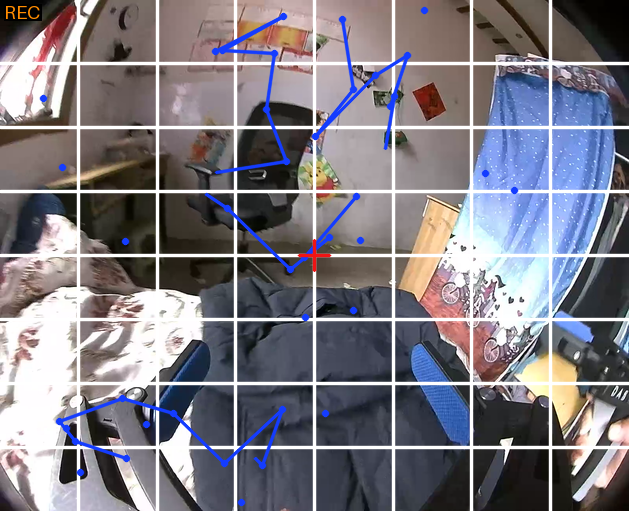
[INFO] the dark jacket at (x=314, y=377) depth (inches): 13.2
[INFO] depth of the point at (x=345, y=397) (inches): 12.8
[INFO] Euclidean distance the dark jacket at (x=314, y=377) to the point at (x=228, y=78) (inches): 75.5
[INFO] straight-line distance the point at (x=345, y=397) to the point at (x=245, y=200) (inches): 34.7
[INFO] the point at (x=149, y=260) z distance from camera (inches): 51.9
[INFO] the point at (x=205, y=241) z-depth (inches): 70.7
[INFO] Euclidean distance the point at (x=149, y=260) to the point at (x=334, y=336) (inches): 56.5
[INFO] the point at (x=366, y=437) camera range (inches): 11.0
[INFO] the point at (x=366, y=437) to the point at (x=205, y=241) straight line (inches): 72.4
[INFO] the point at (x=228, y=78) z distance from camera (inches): 49.5
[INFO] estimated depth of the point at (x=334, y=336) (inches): 15.6
